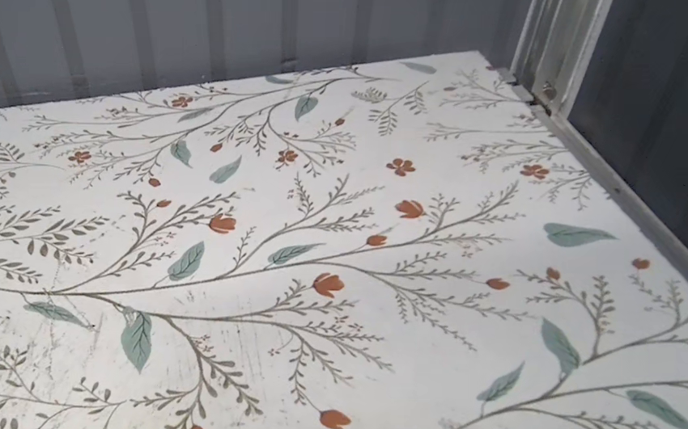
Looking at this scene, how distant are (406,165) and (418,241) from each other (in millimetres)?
70

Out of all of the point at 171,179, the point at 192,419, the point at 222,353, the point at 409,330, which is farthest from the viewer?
the point at 171,179

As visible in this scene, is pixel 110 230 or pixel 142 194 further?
pixel 142 194

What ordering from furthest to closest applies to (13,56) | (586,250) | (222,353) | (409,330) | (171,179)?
(13,56), (171,179), (586,250), (409,330), (222,353)

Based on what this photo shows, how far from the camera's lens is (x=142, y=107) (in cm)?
41.4

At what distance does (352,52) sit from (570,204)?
204 millimetres

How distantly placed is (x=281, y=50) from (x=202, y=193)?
0.517 ft

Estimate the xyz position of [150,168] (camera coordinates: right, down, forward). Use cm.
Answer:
(-13.0, -3.0, 35.4)

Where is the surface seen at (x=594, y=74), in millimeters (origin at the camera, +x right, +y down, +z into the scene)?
(171, -88, 467)

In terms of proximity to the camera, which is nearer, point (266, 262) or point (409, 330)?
point (409, 330)

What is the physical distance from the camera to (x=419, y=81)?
0.457 m

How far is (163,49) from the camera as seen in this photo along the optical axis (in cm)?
42.2

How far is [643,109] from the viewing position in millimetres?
423

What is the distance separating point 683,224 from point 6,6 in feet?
1.524

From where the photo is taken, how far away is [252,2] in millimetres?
423

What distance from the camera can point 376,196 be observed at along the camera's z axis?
0.342 meters

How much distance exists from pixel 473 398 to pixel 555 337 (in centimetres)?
5.3

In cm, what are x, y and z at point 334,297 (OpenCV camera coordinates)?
(-0.6, 3.9, 27.7)

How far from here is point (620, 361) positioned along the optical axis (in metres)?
0.262

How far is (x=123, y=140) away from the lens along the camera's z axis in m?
0.378

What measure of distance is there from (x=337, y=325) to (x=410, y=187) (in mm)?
115

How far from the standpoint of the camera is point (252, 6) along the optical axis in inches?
16.70
